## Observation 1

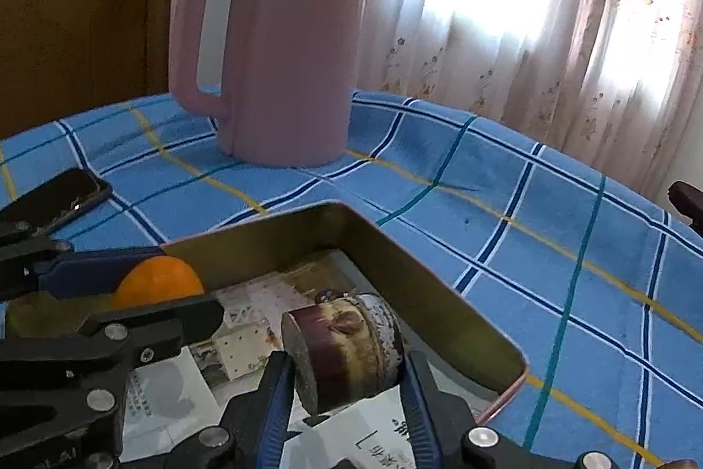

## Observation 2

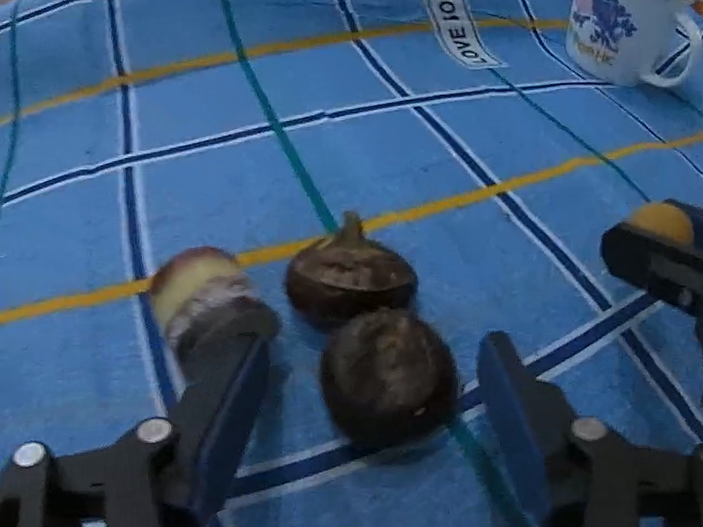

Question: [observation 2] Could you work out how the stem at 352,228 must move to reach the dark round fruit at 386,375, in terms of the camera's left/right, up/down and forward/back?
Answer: right: 0.4 inches, then down: 1.5 inches, then back: 1.2 inches

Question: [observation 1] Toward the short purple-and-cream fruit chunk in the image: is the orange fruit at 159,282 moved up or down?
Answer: down

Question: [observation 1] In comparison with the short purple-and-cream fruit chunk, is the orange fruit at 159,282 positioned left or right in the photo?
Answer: left

